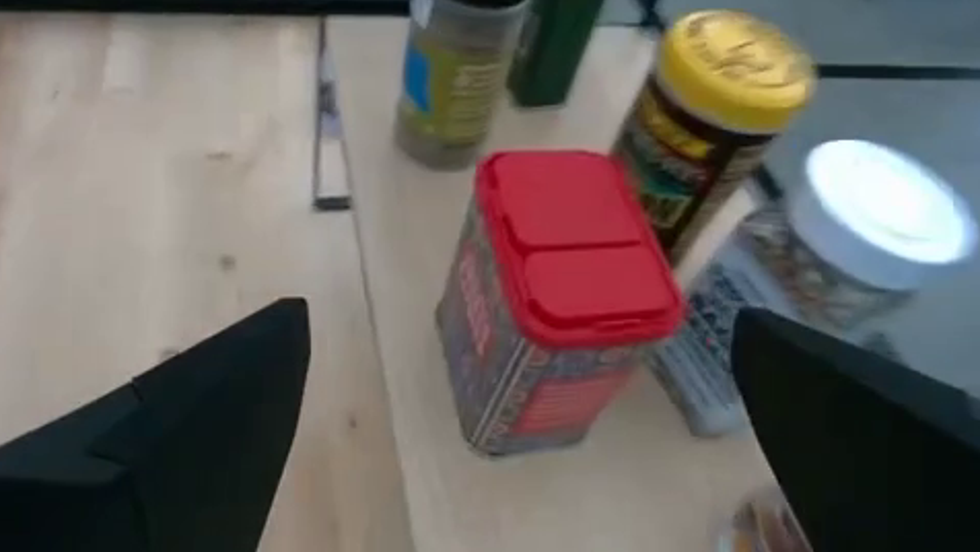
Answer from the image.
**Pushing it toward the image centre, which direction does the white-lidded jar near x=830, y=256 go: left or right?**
left

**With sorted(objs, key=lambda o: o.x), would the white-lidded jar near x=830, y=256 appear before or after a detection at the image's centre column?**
after

